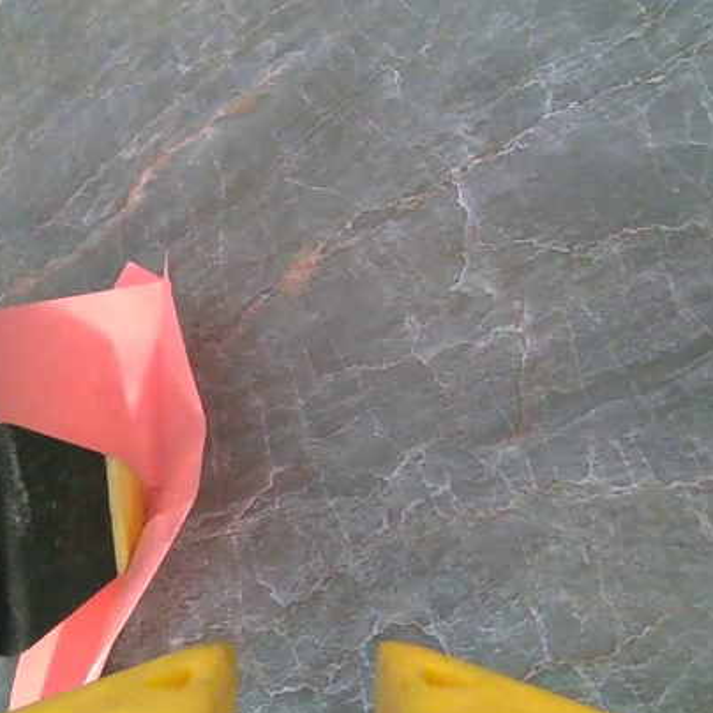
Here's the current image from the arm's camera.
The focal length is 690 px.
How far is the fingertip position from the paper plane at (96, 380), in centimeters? Approximately 17.1 centimeters.
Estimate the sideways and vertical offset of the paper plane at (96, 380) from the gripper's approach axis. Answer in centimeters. 7.3 centimeters left, 2.1 centimeters down.
